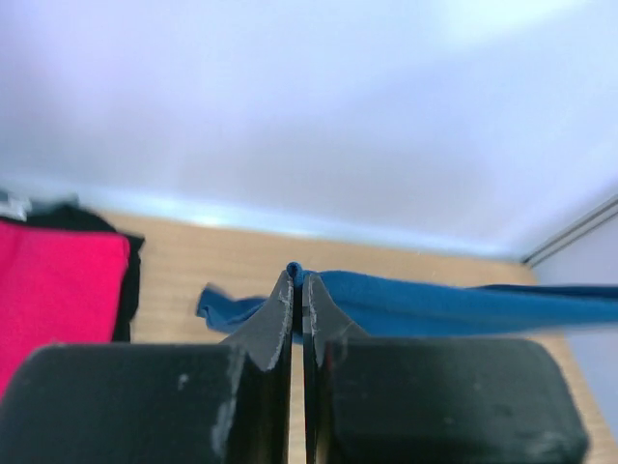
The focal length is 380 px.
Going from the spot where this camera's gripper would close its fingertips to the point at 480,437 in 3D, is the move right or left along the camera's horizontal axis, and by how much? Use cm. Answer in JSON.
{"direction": "right", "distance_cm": 1.7}

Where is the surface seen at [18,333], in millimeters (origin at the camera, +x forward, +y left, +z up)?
(404, 314, -107)

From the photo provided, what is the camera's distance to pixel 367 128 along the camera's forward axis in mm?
571

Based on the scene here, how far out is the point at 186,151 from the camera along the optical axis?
1.877 ft

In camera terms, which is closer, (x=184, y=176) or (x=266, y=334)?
(x=266, y=334)

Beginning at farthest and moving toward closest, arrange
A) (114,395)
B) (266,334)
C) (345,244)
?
(345,244) → (266,334) → (114,395)

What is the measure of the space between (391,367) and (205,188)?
0.645m

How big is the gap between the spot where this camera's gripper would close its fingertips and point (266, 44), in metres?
0.389

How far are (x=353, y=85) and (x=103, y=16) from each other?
0.301 metres

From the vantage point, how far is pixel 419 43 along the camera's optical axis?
467mm

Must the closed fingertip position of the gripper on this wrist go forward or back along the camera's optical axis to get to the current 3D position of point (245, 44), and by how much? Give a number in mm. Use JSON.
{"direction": "forward", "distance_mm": 296}

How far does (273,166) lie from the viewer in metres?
0.618

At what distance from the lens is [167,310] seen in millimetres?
555

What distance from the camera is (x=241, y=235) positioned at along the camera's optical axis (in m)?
0.679

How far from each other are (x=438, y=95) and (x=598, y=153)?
1.190 feet

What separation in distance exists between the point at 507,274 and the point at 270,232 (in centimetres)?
58.0

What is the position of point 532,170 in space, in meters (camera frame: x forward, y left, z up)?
(0.693, -0.410, 0.117)

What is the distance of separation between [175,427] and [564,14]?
601 millimetres

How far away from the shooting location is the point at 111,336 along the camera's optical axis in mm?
462

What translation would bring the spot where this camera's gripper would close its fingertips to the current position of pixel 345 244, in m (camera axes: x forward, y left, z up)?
(0.609, -0.074, -0.002)

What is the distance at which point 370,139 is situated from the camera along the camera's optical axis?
1.938ft

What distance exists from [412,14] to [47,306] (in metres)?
0.537

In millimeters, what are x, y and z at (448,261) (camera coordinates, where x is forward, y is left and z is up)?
(842, -308, -61)

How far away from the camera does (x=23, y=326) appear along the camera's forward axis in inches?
16.11

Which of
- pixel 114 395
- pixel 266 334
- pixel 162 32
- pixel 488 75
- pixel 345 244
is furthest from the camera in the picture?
pixel 345 244

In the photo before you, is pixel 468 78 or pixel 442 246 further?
pixel 442 246

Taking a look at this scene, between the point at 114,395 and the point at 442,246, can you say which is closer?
the point at 114,395
